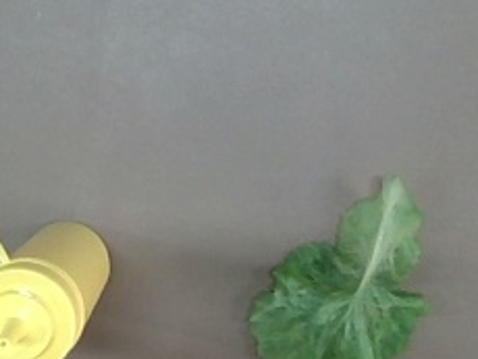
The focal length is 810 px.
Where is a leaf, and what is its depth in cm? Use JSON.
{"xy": [335, 318], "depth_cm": 58.5}
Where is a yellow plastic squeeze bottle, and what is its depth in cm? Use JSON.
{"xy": [30, 308], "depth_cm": 42.7}
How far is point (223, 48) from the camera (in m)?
0.576
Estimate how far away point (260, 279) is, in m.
0.600
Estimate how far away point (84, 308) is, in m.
0.475
